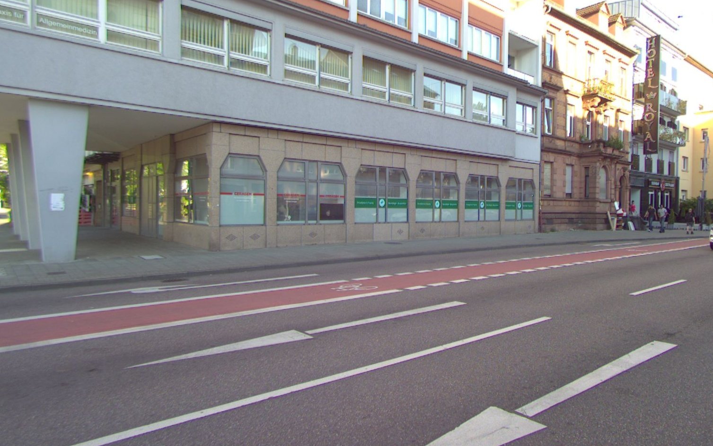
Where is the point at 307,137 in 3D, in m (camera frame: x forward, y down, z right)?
(17.13, -3.01, -1.76)

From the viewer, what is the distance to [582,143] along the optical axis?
29881 mm

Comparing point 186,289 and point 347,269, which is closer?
point 186,289

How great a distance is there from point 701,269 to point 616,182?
2123 centimetres

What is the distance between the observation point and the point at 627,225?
102 feet

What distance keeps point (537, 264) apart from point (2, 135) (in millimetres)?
20923

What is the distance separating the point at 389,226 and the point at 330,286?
1041cm

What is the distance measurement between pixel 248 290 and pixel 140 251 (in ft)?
23.5

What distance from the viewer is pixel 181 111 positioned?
14.2m

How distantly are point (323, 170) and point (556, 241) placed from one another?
38.6ft

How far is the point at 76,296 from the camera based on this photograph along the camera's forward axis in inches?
349

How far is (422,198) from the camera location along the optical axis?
2100cm

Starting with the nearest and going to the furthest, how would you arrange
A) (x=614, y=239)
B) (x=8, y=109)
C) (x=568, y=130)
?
(x=8, y=109)
(x=614, y=239)
(x=568, y=130)

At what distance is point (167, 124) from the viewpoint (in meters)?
16.2

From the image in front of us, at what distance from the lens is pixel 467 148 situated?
22173 millimetres

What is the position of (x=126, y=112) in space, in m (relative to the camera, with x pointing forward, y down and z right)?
(14.27, -3.13, -6.75)

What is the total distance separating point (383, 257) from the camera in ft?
49.6

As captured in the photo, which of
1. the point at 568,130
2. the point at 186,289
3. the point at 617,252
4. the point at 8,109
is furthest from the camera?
the point at 568,130

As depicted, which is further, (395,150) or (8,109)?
(395,150)

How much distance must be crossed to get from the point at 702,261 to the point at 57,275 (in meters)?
17.1

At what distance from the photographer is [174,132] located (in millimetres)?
17903

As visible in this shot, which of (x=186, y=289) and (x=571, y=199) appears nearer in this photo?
(x=186, y=289)

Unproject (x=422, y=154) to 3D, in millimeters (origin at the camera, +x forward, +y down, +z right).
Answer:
(20835, -2968, 2983)
